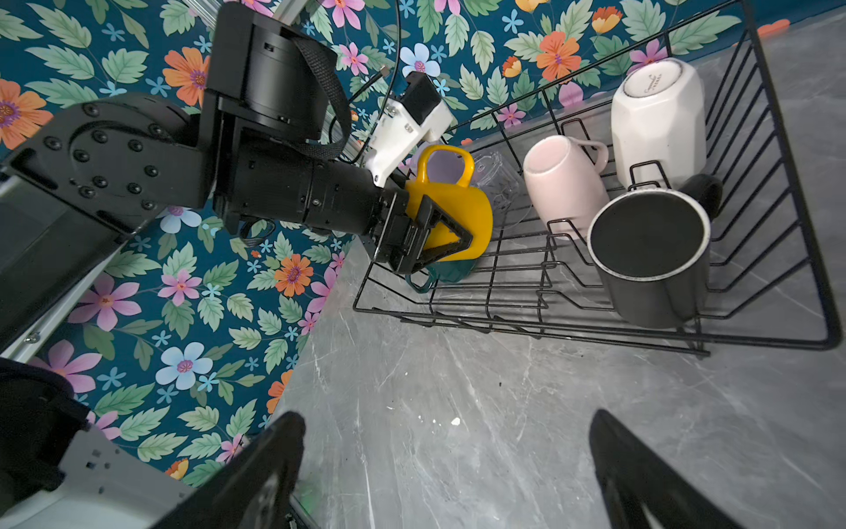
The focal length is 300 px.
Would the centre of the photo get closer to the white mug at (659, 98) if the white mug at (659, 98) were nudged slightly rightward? No.
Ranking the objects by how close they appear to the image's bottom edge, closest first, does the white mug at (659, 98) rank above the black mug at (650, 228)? No.
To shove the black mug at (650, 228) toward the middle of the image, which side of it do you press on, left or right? Right.
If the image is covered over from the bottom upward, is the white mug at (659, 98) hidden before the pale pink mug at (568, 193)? No.
